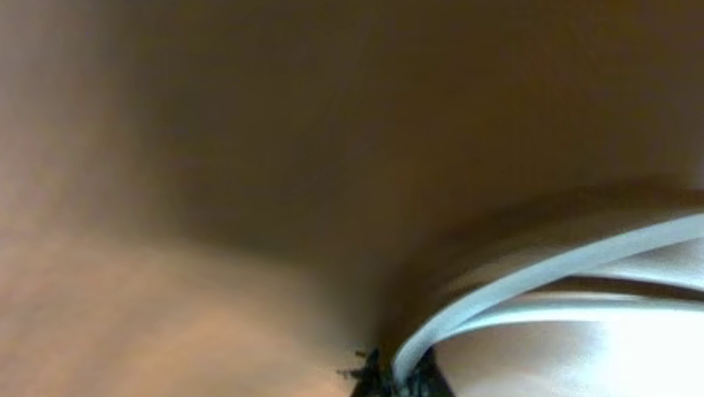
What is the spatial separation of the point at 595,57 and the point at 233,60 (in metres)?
0.048

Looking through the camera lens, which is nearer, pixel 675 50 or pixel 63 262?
pixel 675 50

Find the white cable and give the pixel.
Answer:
[636,242]

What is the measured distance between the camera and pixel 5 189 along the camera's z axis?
0.332 feet

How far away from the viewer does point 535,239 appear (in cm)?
7.5

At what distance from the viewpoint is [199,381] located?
11.4 centimetres

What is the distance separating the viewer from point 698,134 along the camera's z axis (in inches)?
2.44

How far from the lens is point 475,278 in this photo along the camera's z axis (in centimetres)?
8.1

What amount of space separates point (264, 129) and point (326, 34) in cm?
1.8

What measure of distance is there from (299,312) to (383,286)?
1.8cm

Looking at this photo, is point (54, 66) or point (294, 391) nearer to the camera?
point (54, 66)

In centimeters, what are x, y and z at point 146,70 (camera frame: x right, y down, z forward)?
(-3.0, -1.9, 8.0)

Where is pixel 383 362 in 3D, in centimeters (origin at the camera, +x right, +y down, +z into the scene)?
(0.6, 2.9, 9.3)

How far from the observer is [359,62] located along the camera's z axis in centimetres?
7.0

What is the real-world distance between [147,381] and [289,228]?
60 mm

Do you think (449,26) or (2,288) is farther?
(2,288)

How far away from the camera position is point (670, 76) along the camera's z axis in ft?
0.197

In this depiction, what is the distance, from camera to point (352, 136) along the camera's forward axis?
0.076 meters
